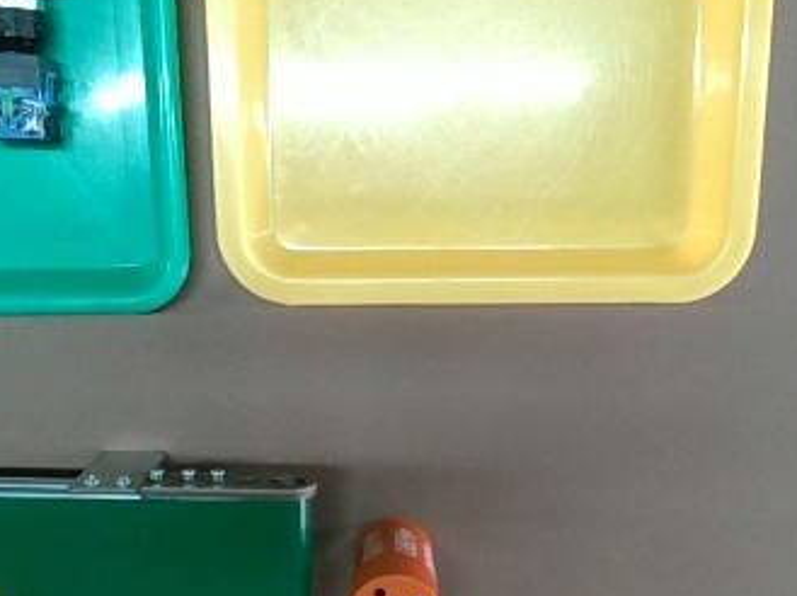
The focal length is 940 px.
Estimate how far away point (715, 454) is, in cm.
51.2
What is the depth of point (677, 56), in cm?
46.5
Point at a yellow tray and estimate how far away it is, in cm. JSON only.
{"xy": [490, 23], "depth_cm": 46.0}
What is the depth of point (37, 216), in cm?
47.5
